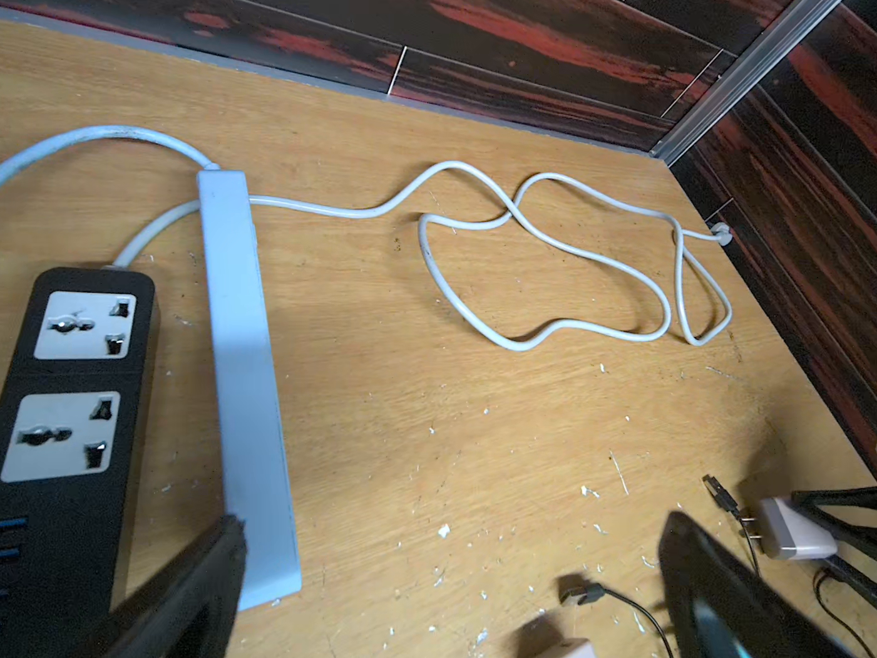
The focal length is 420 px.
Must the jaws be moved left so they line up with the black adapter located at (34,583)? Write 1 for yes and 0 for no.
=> 1
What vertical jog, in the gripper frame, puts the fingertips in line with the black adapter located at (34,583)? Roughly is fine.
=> 7 centimetres down
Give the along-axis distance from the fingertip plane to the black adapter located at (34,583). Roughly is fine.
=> 3 centimetres
